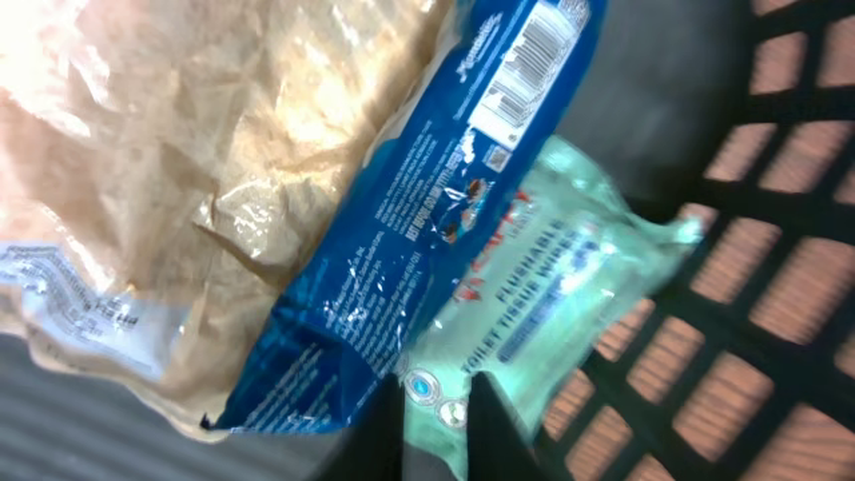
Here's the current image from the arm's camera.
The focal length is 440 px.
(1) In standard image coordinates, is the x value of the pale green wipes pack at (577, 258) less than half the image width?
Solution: no
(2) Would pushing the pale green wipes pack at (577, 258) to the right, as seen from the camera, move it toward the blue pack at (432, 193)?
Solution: no
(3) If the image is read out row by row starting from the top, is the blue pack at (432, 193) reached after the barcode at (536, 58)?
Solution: yes
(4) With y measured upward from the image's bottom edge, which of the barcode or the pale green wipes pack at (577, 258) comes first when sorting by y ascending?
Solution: the pale green wipes pack
